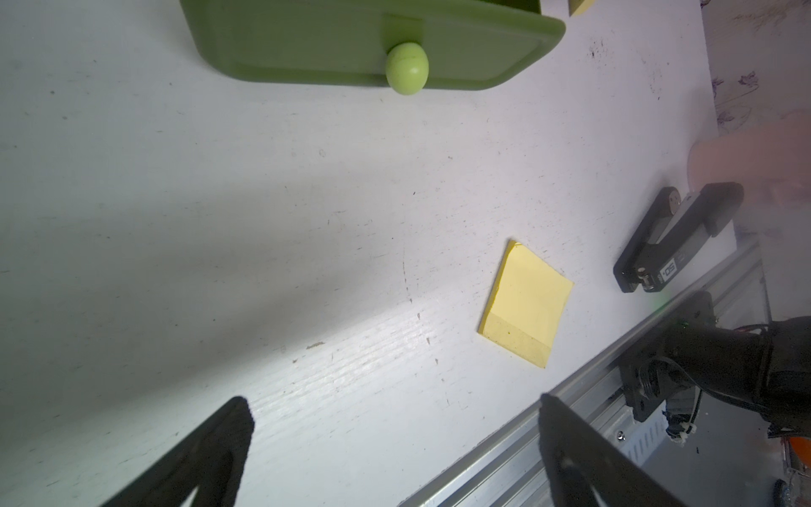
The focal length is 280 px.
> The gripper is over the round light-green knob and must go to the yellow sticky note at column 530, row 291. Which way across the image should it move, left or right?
right
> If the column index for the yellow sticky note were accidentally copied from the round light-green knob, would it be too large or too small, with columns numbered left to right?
too small
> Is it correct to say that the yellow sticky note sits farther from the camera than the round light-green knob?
yes
